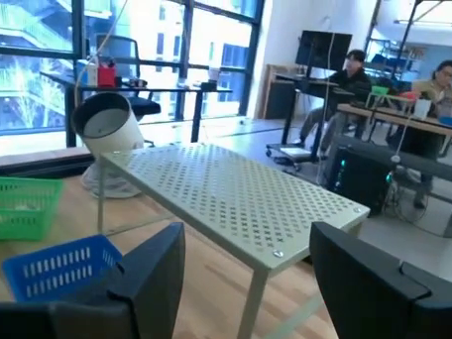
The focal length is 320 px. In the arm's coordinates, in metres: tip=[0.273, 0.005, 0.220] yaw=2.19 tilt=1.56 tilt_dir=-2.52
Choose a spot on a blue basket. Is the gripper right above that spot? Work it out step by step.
Blue basket: at (46, 273)
Where the gripper would land: below the image
Gap right in the image ≈ -0.201 m
Gap up in the image ≈ 0.214 m
Image right, in the arm's axes = (cos(yaw), sin(yaw)) = (cos(2.19), sin(2.19)) = (-0.580, 0.814)
Image up, in the arm's axes = (-sin(yaw), cos(yaw)) = (-0.814, -0.580)
Move = gap right · image right + gap up · image up = -0.201 · (-0.580, 0.814) + 0.214 · (-0.814, -0.580) = (-0.058, -0.288) m
Target = tip + move = (0.273, 0.005) + (-0.058, -0.288) = (0.215, -0.283) m
Distance to move = √((-0.058)² + (-0.288)²) = 0.294 m
Lined up (within 0.02 m)? 0.294 ≥ 0.02, so no
